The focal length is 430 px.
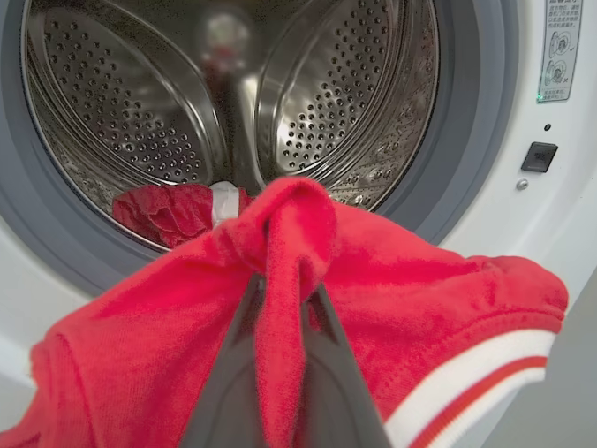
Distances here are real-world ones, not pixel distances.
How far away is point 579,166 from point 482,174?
6.4 cm

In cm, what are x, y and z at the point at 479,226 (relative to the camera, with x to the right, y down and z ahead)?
(13.5, 0.2, 32.4)

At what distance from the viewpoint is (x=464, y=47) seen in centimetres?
25.8

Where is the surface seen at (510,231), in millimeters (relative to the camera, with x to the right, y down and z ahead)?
(158, 5, 325)

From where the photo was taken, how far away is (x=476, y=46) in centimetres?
25.1

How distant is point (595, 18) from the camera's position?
234 mm

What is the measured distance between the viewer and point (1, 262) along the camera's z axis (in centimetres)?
26.3

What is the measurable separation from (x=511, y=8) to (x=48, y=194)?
0.984 feet

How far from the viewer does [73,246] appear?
0.281m

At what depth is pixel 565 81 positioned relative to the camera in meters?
0.262

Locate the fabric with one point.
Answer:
(351,283)

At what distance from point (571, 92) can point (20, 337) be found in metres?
0.390

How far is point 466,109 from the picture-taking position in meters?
0.278

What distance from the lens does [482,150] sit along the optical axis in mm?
290

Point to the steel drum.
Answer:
[147,96]
